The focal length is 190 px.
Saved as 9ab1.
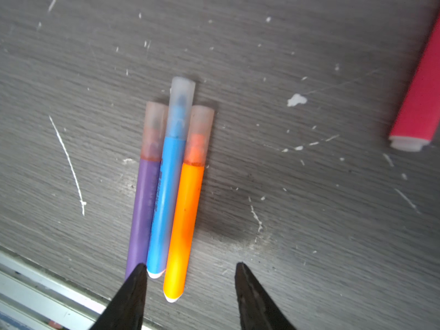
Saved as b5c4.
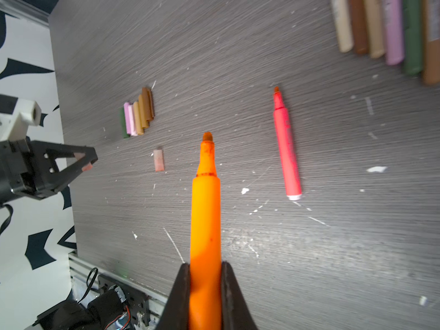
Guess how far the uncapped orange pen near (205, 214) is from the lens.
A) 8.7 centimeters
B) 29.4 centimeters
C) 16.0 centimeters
A

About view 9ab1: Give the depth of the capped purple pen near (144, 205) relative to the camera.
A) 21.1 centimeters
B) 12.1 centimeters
B

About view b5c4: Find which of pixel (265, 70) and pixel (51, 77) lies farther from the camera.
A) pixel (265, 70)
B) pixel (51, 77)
B

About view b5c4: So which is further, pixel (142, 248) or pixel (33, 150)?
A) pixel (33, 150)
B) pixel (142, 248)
B

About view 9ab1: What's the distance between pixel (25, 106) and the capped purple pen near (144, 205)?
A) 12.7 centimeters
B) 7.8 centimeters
A

